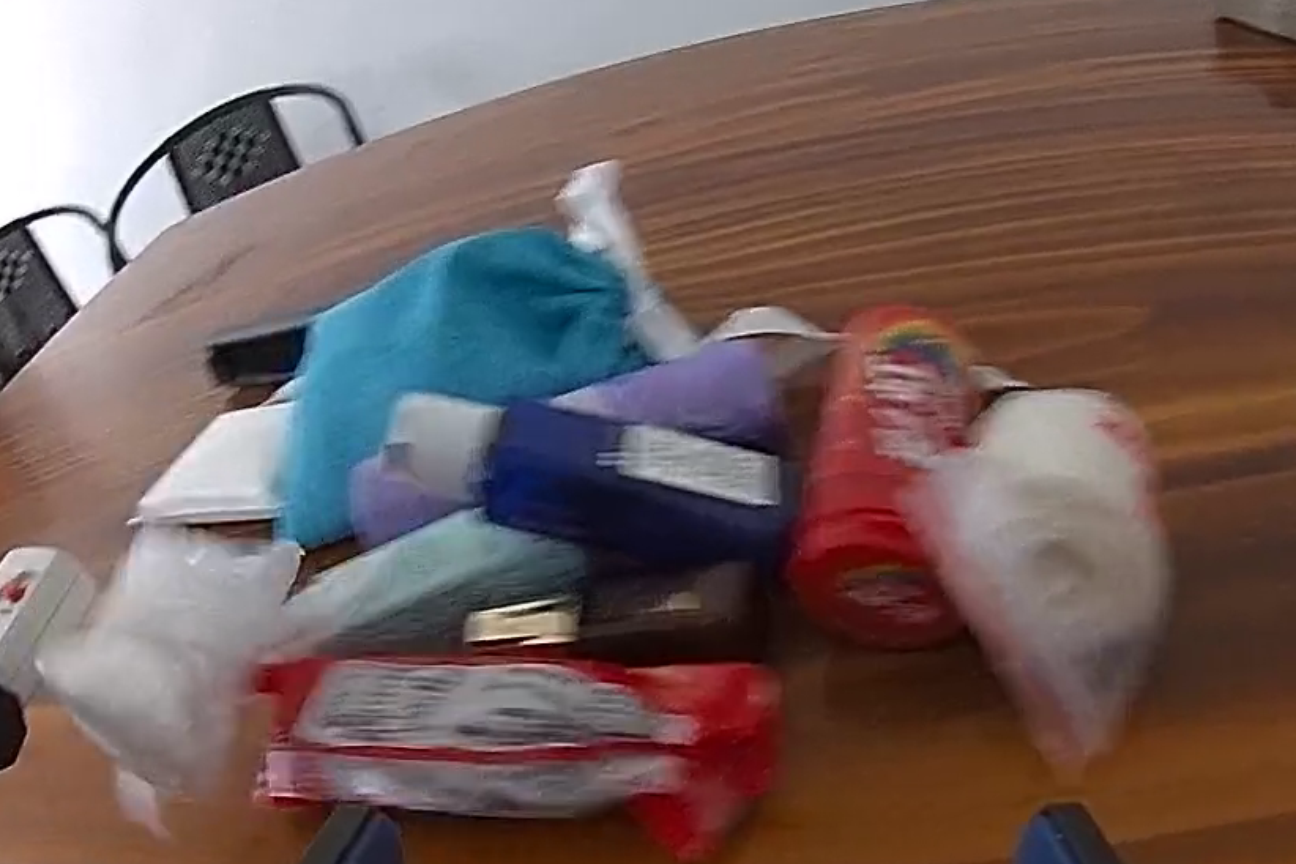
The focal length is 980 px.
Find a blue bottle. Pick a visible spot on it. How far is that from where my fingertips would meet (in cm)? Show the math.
Where the fingertips would meet: at (709, 836), depth ~ 12.9 cm
Blue bottle: at (667, 499), depth ~ 19.4 cm
Forward = object depth - fingertip depth = 19.4 - 12.9 = 6.5 cm
Right of the fingertips ~ -0.8 cm
Down from the fingertips ~ -5.0 cm
Distance = sqrt(forward**2 + right**2 + down**2) = sqrt(6.5**2 + (-0.8)**2 + (-5.0)**2) = 8.2 cm
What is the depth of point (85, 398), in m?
0.46
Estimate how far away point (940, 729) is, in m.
0.17
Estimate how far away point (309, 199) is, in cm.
61.4
